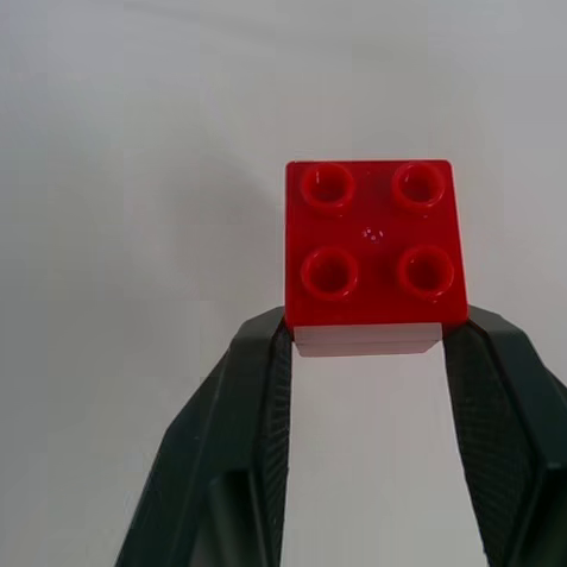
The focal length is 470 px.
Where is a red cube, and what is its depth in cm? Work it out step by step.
Location: (373, 244)
Edge pixels: (286, 258), (463, 257)
Apparent size = sqrt((463 - 286)^2 + (258 - 257)^2) = 177 px
True size ≈ 3.2 cm
Depth = focal length * true size / apparent size = 470 * 3.2 / 177 = 8.5 cm
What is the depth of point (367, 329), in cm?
8.6
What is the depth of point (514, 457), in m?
0.063
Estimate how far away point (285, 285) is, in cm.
8.3
